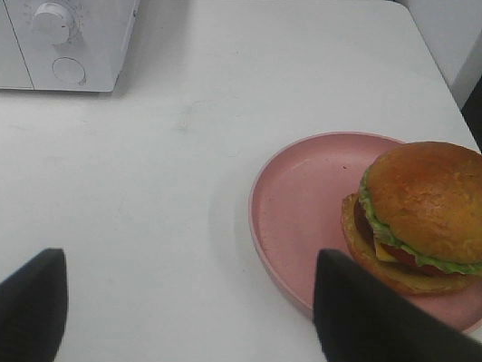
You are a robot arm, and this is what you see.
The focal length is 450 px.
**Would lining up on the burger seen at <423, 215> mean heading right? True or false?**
true

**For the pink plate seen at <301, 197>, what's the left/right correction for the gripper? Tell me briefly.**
11 cm to the right.

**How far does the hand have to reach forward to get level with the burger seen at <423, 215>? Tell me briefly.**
Approximately 18 cm.

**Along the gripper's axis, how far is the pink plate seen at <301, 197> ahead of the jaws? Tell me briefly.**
Approx. 29 cm.

